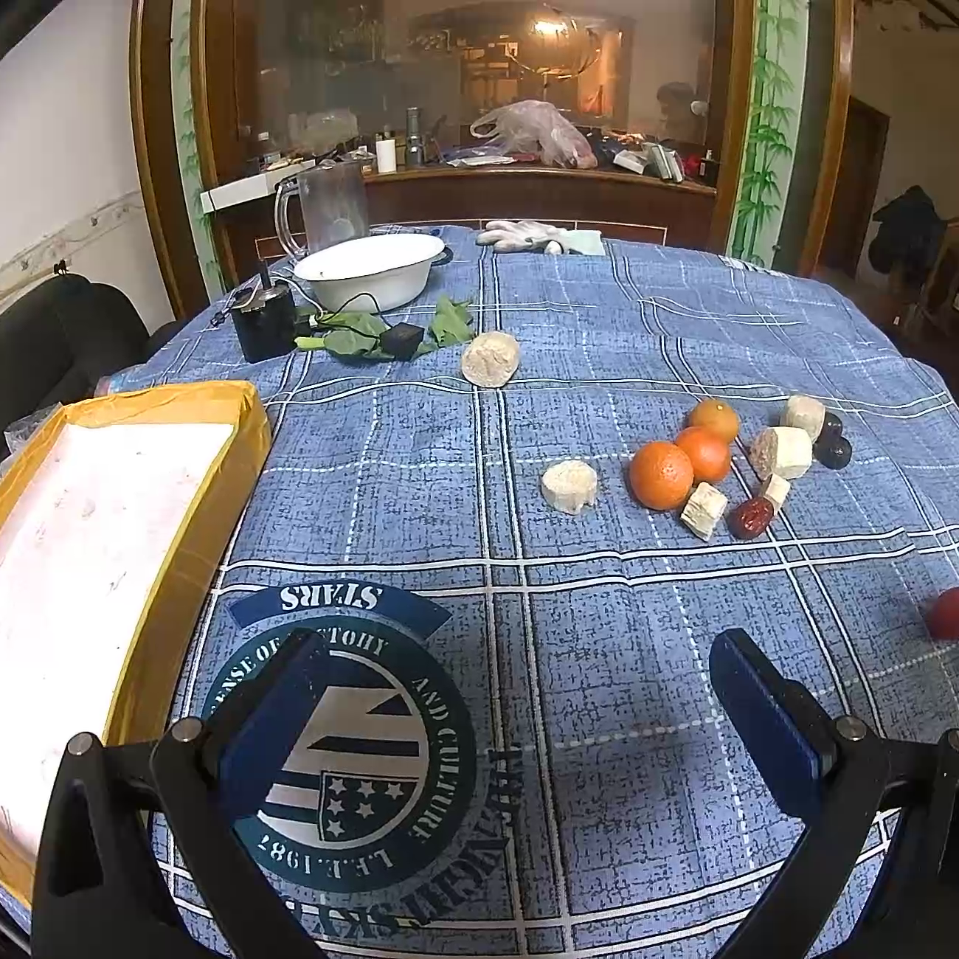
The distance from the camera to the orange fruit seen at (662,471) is 21.9 cm.
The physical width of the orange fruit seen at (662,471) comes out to 3.3 cm.
